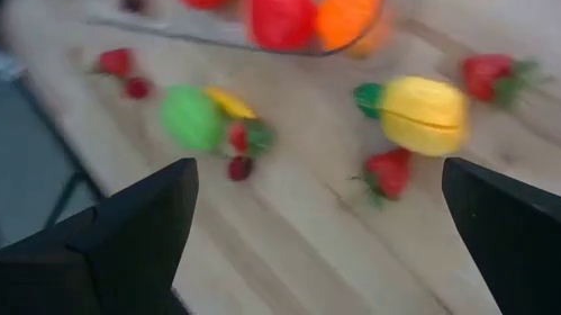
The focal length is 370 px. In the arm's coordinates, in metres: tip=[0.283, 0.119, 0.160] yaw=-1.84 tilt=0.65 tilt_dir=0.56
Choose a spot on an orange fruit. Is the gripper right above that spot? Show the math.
Orange fruit: at (349, 9)
Going straight down, the gripper lands at: (421, 153)
Gap right in the picture ≈ -0.045 m
Gap up in the picture ≈ 0.096 m
Picture right, in the arm's axes = (cos(yaw), sin(yaw)) = (cos(-1.84), sin(-1.84)) = (-0.266, -0.964)
Picture up, in the arm's axes = (-sin(yaw), cos(yaw)) = (0.964, -0.266)
Move = gap right × picture right + gap up × picture up = -0.045 × (-0.266, -0.964) + 0.096 × (0.964, -0.266) = (0.105, 0.018) m
Goal = tip + move = (0.283, 0.119) + (0.105, 0.018) = (0.388, 0.137) m
Length of the move = √(0.105² + 0.018²) = 0.107 m
Lined up (within 0.02 m)? 0.107 ≥ 0.02, so no
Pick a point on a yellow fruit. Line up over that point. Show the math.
Yellow fruit: at (424, 105)
Going straight down, the gripper lands at: (421, 153)
Gap right in the picture ≈ 0.003 m
Gap up in the picture ≈ 0.029 m
Picture right, in the arm's axes = (cos(yaw), sin(yaw)) = (cos(-1.84), sin(-1.84)) = (-0.266, -0.964)
Picture up, in the arm's axes = (-sin(yaw), cos(yaw)) = (0.964, -0.266)
Move = gap right × picture right + gap up × picture up = 0.003 × (-0.266, -0.964) + 0.029 × (0.964, -0.266) = (0.027, -0.011) m
Goal = tip + move = (0.283, 0.119) + (0.027, -0.011) = (0.310, 0.108) m
Length of the move = √(0.027² + (-0.011)²) = 0.029 m
Already lined up (within 0.02 m)? 0.029 ≥ 0.02, so no
